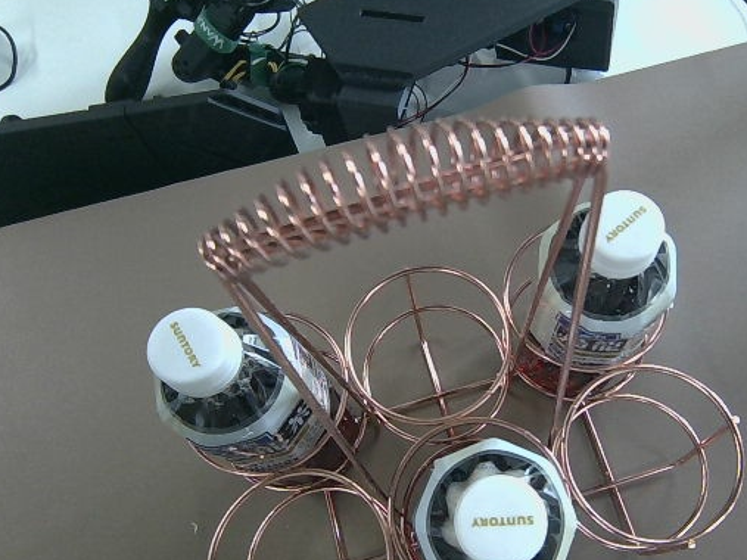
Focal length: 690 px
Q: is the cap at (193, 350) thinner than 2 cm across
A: No
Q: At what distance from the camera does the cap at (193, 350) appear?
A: The depth is 24.8 cm.
